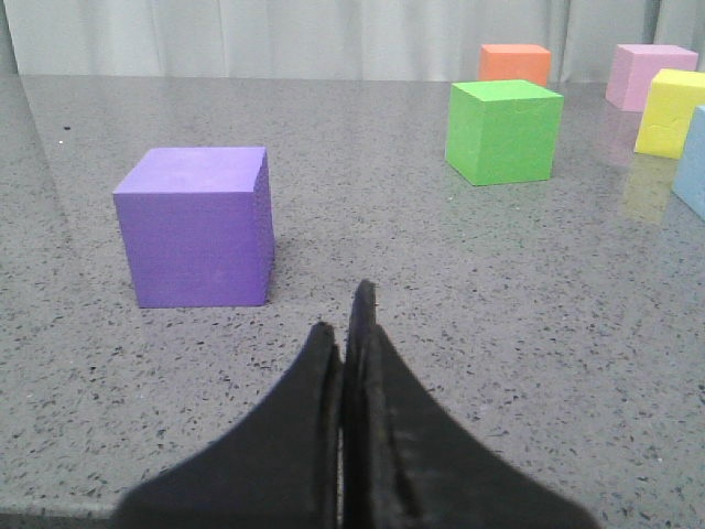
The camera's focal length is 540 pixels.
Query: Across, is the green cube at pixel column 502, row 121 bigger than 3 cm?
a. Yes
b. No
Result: a. Yes
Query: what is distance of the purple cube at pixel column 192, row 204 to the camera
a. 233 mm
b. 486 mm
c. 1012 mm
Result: a. 233 mm
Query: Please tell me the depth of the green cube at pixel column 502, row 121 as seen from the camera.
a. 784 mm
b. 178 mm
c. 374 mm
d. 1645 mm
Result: c. 374 mm
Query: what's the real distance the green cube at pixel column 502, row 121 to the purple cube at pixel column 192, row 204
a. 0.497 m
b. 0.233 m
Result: b. 0.233 m
